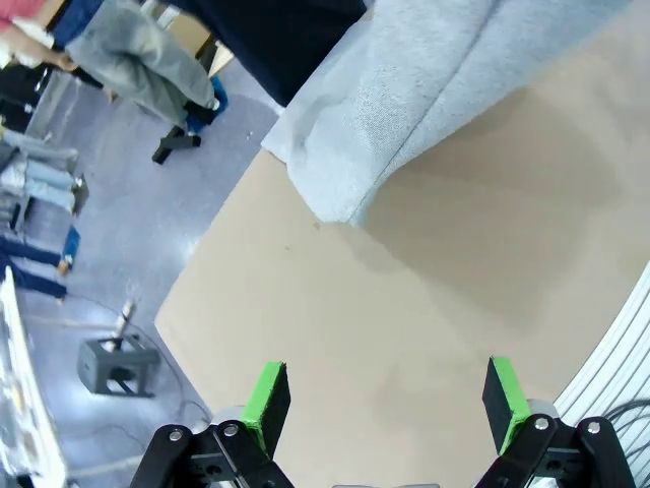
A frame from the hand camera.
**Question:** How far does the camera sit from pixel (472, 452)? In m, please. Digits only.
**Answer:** 0.38

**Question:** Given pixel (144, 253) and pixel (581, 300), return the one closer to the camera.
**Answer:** pixel (581, 300)

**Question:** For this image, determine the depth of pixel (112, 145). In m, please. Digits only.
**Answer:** 2.64

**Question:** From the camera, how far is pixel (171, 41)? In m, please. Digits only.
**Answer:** 1.61

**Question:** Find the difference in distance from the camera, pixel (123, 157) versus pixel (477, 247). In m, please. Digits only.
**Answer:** 2.08

